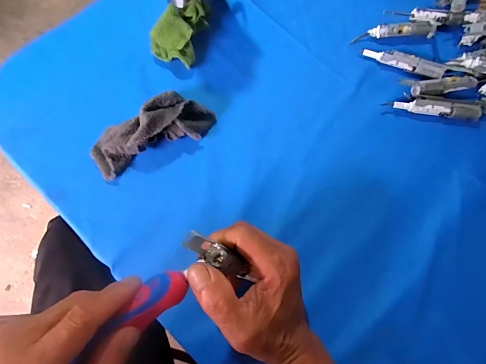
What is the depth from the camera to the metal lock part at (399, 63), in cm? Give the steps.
Opposite edges: (364, 49), (443, 74)
Physical span across the view ≈ 11.2 cm
Span in pixels = √((443 - 364)² + (74 - 49)²) = 83 px
Focal length ≈ 330 px
Distance from the camera = focal length × physical span / span in pixels = 330 × 11.2 / 83 = 44.5 cm
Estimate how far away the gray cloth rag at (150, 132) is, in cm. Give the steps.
Opposite edges: (92, 158), (203, 106)
Physical span across the view ≈ 14.4 cm
Span in pixels = √((203 - 92)² + (158 - 106)²) = 123 px
Distance from the camera = focal length × physical span / span in pixels = 330 × 14.4 / 123 = 38.6 cm
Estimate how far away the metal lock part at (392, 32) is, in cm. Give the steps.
Opposite edges: (355, 38), (435, 31)
Physical span across the view ≈ 11.3 cm
Span in pixels = √((435 - 355)² + (38 - 31)²) = 80 px
Distance from the camera = focal length × physical span / span in pixels = 330 × 11.3 / 80 = 46.6 cm
